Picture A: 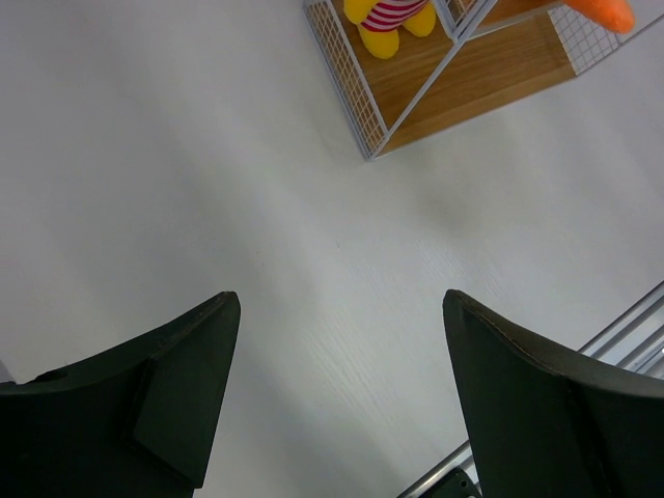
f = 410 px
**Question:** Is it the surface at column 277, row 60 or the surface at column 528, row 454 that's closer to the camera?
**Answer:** The surface at column 528, row 454

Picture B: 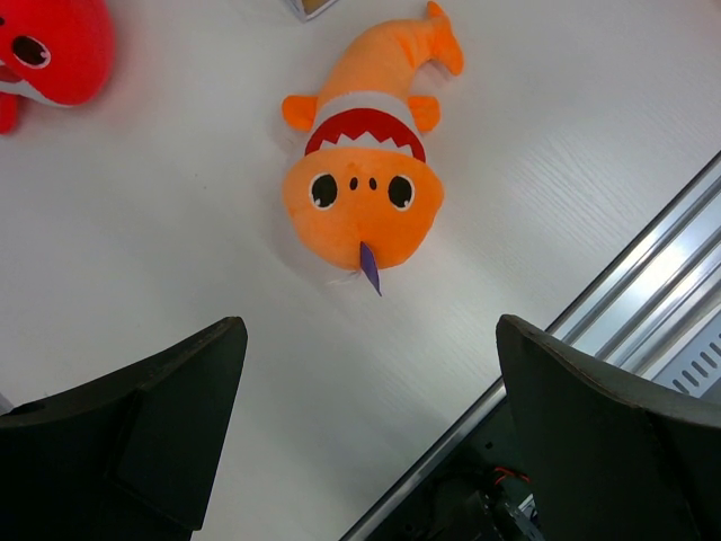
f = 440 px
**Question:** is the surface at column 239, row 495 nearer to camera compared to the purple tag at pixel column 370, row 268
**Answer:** No

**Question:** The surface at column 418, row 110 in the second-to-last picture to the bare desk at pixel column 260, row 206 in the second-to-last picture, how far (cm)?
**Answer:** About 21.6 cm

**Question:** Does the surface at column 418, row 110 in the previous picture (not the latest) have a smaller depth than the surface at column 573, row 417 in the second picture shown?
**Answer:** No

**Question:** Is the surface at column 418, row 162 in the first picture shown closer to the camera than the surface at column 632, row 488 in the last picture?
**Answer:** No

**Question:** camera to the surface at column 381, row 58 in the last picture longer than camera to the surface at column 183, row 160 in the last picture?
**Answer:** No

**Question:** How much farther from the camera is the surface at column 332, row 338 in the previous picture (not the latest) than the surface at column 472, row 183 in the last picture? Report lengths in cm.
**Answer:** 7.5 cm

